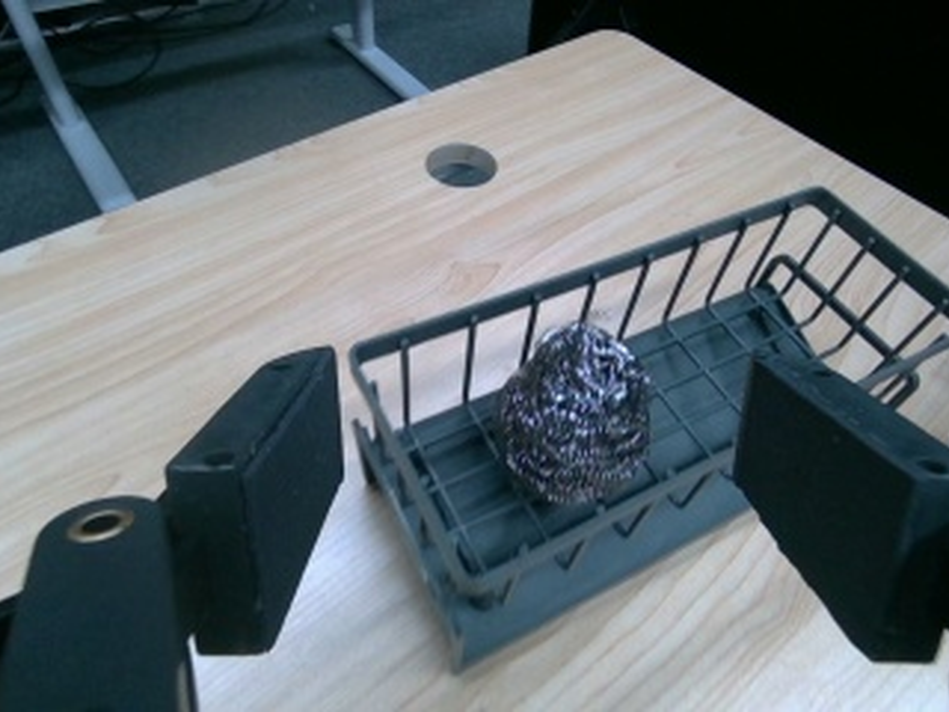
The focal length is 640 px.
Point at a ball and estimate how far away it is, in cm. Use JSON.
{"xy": [576, 410], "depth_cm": 21.1}
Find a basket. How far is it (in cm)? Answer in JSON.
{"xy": [680, 241], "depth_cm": 26.5}
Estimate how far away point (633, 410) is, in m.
0.22
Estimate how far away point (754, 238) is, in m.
0.42
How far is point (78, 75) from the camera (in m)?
1.57
